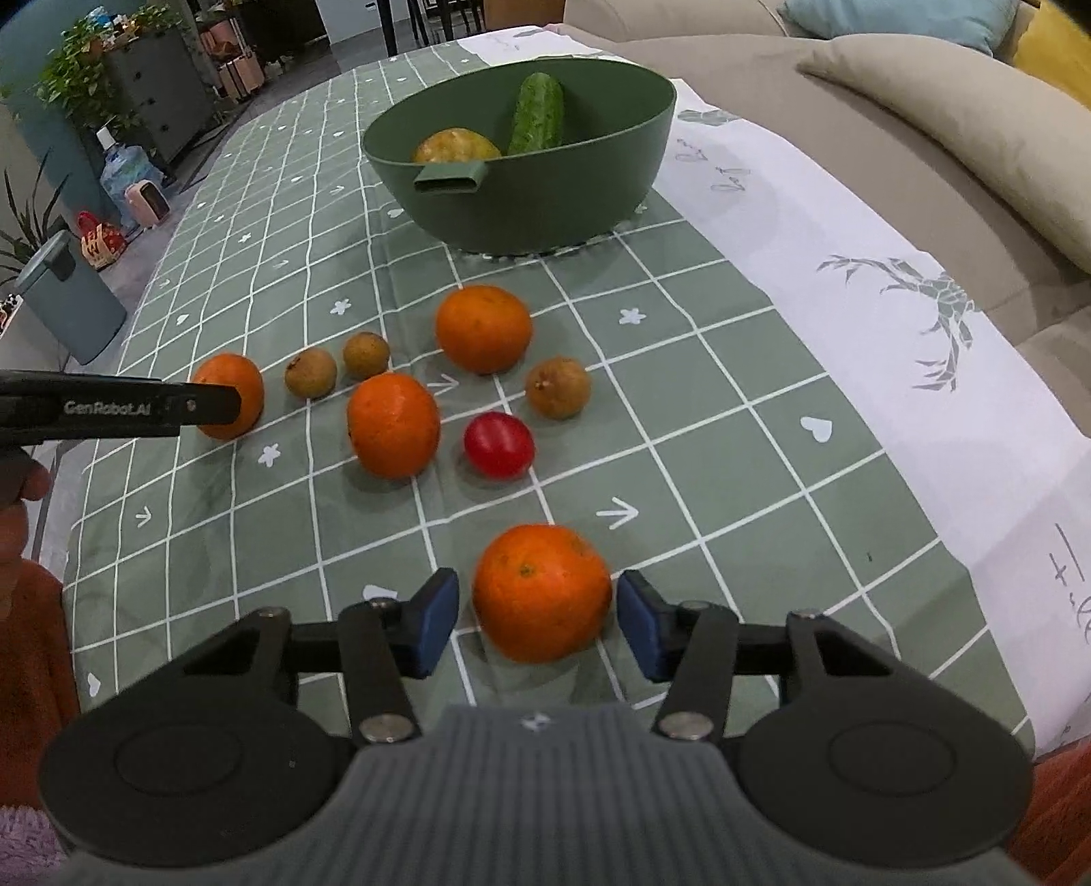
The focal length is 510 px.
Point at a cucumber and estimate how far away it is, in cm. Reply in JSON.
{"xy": [539, 105], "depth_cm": 28.9}
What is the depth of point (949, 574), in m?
0.15
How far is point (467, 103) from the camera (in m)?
0.32
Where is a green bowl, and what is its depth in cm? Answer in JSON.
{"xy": [539, 201], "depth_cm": 22.6}
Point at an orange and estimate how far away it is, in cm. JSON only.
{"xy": [543, 589], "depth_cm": 14.6}
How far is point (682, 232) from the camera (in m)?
0.28
